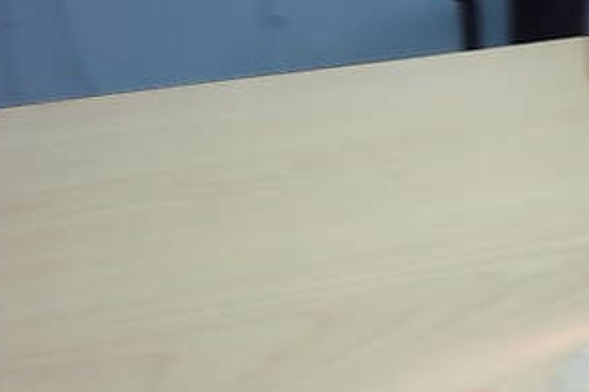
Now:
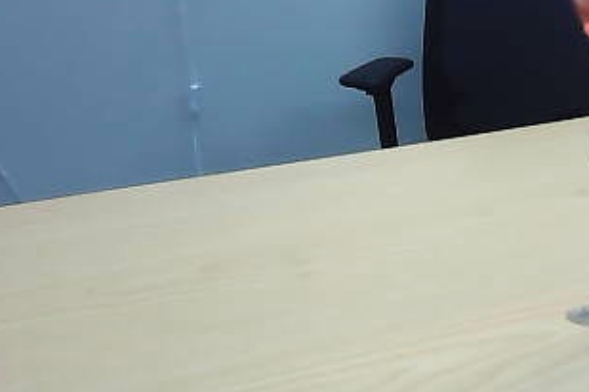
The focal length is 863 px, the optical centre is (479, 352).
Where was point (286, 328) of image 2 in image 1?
[376, 226]
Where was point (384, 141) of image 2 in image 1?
[467, 44]
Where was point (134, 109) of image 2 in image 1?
[217, 9]
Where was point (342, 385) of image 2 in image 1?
[432, 285]
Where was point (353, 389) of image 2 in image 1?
[444, 289]
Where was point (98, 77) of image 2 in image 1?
out of view
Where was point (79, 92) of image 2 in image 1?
out of view
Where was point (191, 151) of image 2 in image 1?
[272, 55]
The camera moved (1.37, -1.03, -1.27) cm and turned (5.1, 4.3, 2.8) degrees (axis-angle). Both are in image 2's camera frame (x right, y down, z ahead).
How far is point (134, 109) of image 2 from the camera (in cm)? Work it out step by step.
In image 1: (217, 9)
Lens distortion: small
With the camera's turn undone = (217, 9) rotated by (-5.1, -4.3, -2.8) degrees = (139, 102)
Parallax in y = 102 - 109 = -7 px, too small to triangulate
Depth ≈ 174.2 cm
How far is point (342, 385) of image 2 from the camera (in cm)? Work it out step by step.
In image 1: (432, 285)
Lens distortion: small
With the camera's turn undone = (432, 285) rotated by (-5.1, -4.3, -2.8) degrees = (366, 366)
Parallax in x = 366 - 342 = 24 px
Pixels from centre = 366 - 479 = -113 px
Depth = (focal length × move right - pixels from centre × move ahead) / parallax = (863 × 1.37 - (-113) × (-1.27)) / 24 = (1182.31 - 143.51) / 24 = 1038.8 / 24 = 43.3 cm
